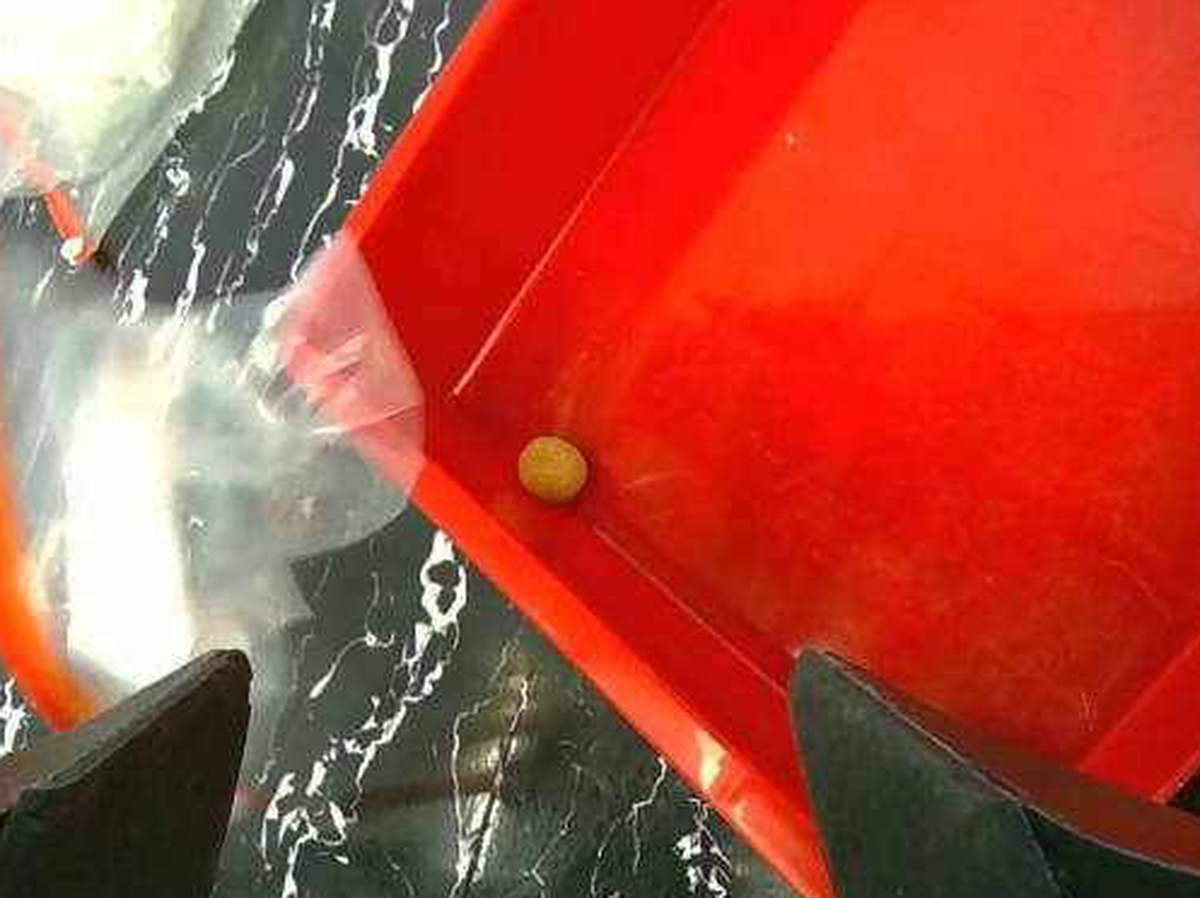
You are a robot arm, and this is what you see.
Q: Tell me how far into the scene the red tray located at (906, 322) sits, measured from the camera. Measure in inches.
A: 11.2 in
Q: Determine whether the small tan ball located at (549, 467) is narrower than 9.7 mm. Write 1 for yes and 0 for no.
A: 0
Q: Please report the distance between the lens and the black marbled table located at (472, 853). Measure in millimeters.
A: 334 mm
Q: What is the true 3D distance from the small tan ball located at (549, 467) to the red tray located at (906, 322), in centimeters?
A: 12.1 cm
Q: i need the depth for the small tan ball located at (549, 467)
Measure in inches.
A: 12.7 in
